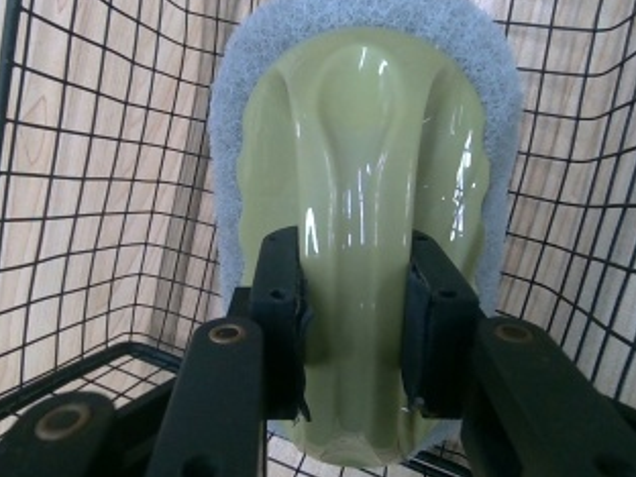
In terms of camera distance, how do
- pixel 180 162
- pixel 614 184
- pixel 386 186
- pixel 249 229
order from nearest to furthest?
pixel 386 186 → pixel 249 229 → pixel 614 184 → pixel 180 162

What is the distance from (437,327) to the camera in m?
0.076

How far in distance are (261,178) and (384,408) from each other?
5.5 cm

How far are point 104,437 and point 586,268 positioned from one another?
0.145m

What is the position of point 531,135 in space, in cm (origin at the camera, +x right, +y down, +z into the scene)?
(6.8, -3.3, 14.4)

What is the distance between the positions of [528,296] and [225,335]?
116 millimetres

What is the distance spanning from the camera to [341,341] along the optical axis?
8.5cm

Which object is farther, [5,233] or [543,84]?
[5,233]

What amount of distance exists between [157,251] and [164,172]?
3.3 cm

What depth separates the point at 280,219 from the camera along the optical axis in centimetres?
10.1

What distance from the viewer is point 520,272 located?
0.490ft

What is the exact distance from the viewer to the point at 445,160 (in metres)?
0.095

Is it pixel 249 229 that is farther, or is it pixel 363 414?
pixel 249 229

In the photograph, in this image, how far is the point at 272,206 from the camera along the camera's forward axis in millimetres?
101

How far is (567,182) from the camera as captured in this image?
143 millimetres

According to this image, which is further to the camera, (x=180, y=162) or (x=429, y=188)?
(x=180, y=162)

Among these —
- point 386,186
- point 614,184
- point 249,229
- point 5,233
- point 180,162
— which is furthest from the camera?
point 5,233

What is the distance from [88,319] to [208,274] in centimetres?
5.6

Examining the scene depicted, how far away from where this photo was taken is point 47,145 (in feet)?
0.638

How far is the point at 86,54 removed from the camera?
0.602 feet

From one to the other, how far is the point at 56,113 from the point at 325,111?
0.162 metres

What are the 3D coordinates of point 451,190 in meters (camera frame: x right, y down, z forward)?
(0.029, -0.010, 0.097)

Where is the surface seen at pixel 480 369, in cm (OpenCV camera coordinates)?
(2.5, 2.0, 6.9)
